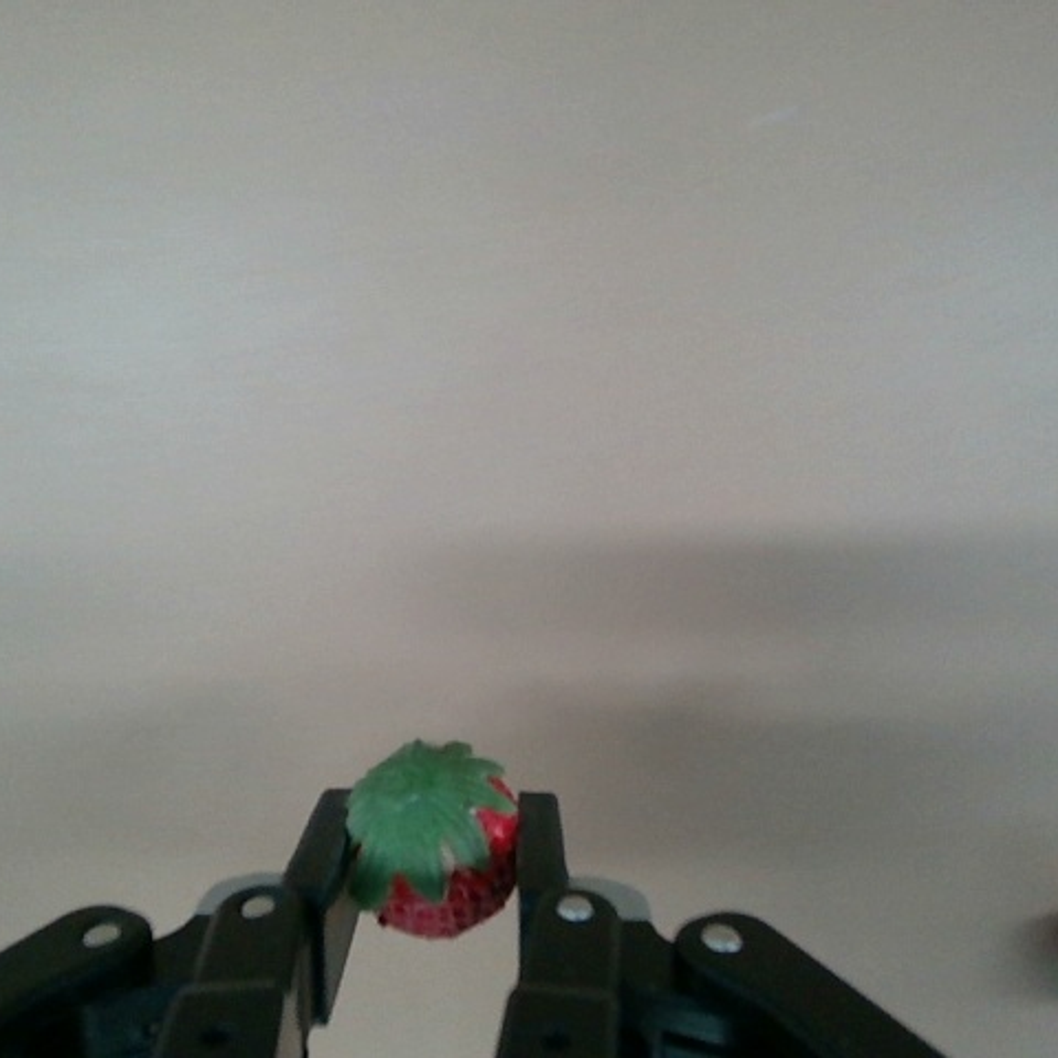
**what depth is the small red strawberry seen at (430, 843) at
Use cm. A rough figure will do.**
It's 13 centimeters away.

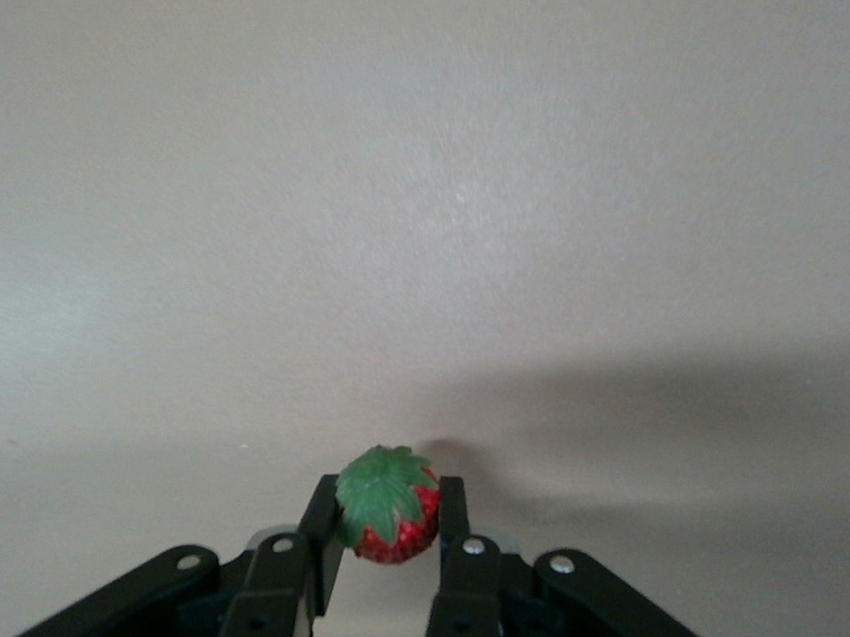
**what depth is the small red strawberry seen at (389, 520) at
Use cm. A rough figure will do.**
It's 13 centimeters away.

